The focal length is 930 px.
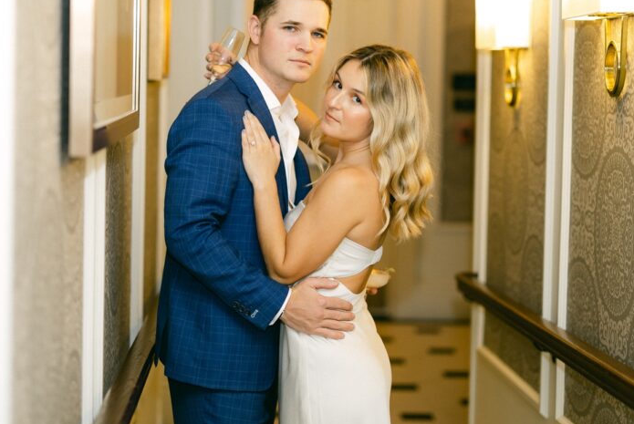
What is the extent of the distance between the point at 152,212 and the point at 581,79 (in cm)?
169

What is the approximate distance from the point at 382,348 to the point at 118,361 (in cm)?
70

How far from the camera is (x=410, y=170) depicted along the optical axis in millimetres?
2426

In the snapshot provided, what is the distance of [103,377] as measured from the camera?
2.13m

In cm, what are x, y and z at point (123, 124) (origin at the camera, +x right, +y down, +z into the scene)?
(-41, -19, 197)

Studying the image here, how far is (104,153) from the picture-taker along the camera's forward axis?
1.99m

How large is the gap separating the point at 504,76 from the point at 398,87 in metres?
1.37

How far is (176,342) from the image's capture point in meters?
2.37

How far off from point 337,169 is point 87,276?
0.81m

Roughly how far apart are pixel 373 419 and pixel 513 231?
1.46 m

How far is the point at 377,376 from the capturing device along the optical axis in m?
2.38

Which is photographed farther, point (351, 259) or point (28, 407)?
point (351, 259)

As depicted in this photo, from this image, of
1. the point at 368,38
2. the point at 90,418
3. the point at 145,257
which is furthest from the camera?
the point at 368,38

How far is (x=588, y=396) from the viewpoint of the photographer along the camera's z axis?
286 centimetres

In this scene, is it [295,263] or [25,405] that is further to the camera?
[295,263]

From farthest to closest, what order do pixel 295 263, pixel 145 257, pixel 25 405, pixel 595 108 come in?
pixel 145 257, pixel 595 108, pixel 295 263, pixel 25 405

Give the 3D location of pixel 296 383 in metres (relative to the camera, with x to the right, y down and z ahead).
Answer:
(-0.05, 0.43, 2.36)

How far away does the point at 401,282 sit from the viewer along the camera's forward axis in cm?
713

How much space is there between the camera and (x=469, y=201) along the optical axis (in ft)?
23.1

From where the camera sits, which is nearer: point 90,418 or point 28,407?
point 28,407

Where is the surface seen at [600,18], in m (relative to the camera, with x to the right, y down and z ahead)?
(0.79, -0.54, 2.62)

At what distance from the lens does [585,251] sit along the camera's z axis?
2839 mm

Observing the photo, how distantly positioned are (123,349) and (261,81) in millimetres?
833
